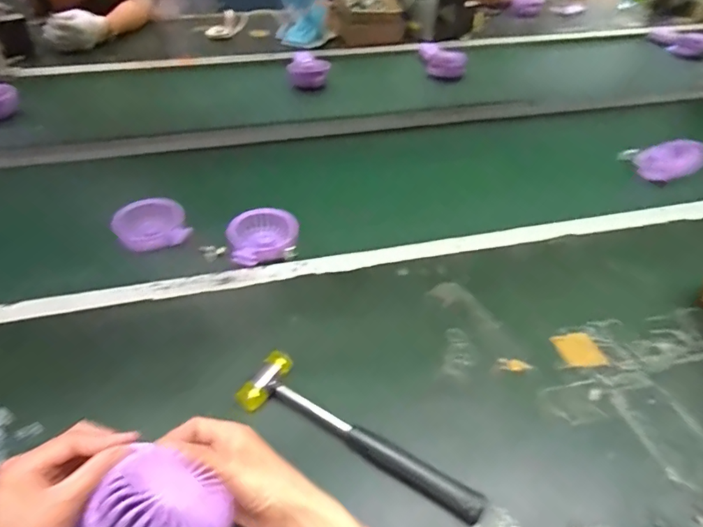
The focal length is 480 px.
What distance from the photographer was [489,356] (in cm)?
53.8

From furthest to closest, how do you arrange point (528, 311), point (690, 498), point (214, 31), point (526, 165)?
point (214, 31)
point (526, 165)
point (528, 311)
point (690, 498)

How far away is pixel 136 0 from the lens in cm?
128.5

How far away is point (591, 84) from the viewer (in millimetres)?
1217

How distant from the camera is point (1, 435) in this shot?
1.399 ft

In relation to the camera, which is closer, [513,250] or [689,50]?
[513,250]

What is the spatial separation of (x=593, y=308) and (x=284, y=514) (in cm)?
44.4

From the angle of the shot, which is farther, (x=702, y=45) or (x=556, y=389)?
(x=702, y=45)

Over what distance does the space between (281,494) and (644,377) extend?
407mm

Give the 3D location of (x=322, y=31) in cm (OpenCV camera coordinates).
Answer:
(-7.8, -60.3, 122.4)

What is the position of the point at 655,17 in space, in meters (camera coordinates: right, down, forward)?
(0.939, -0.764, 1.506)

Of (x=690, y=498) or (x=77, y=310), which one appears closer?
(x=690, y=498)

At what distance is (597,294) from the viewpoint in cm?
61.6

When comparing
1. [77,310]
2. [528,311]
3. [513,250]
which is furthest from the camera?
[513,250]

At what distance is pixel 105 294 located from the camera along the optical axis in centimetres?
55.4

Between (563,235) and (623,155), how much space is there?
313mm

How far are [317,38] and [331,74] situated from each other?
17.2cm

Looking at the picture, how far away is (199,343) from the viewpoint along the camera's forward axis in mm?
537

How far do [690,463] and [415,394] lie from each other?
26.1 cm

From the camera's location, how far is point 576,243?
0.670 meters

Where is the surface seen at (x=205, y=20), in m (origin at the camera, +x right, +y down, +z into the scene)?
(-0.406, -0.673, 1.295)

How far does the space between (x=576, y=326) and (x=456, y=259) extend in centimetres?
16.3

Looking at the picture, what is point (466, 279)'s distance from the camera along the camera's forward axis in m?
0.619
